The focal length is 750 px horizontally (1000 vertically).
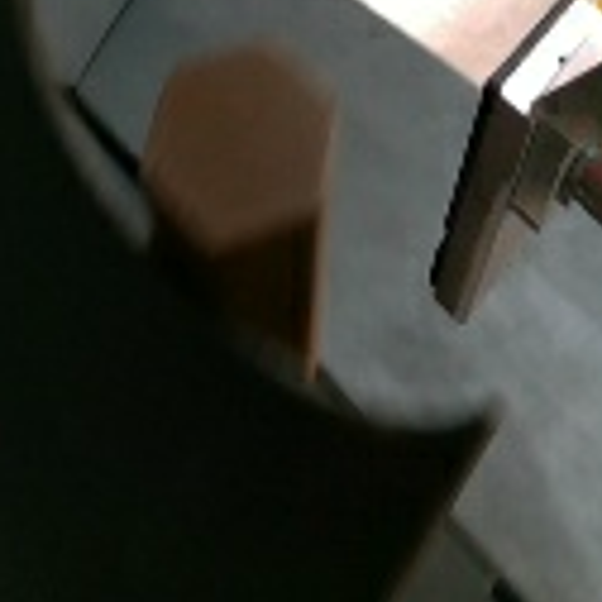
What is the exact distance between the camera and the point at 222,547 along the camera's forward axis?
0.364 ft

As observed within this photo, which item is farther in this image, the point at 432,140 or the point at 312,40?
the point at 312,40

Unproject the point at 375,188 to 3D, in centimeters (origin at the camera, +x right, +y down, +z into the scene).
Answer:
(4.0, -4.7, 41.7)

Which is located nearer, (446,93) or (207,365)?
(207,365)

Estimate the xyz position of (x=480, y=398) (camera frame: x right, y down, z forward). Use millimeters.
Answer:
(81, 33, 352)

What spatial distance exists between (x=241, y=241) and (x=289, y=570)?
36 mm

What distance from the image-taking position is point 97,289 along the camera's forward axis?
0.412 feet

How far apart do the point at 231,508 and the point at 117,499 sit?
0.071ft

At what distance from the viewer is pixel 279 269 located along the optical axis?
0.389 ft

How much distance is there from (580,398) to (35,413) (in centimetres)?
28.6

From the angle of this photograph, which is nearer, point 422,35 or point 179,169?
point 179,169

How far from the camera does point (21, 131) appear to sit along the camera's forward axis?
0.14 m

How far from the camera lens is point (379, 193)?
415 millimetres

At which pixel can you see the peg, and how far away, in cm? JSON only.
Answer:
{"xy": [255, 183], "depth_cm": 11.5}

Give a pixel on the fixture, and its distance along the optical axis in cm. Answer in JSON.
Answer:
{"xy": [97, 408], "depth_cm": 12.3}

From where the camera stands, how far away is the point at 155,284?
12.0cm

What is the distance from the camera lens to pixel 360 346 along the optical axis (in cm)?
36.1

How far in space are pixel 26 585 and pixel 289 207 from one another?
0.07 meters

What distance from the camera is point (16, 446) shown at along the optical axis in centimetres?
13.1
